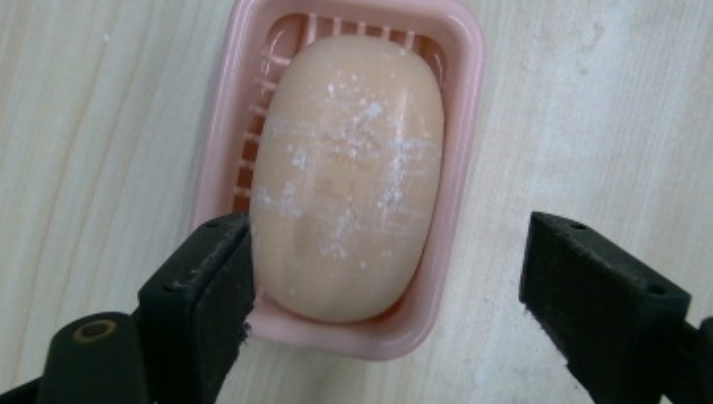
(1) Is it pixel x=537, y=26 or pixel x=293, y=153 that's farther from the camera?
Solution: pixel x=537, y=26
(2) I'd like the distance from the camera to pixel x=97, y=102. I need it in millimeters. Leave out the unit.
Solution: 171
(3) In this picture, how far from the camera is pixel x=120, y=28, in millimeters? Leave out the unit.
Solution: 171
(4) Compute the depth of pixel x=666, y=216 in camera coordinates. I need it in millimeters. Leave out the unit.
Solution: 168
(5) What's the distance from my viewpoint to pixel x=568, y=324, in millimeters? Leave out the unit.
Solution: 83
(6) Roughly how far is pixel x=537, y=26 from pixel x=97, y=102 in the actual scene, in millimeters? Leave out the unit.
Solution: 178
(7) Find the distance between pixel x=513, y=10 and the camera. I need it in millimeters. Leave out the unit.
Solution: 170
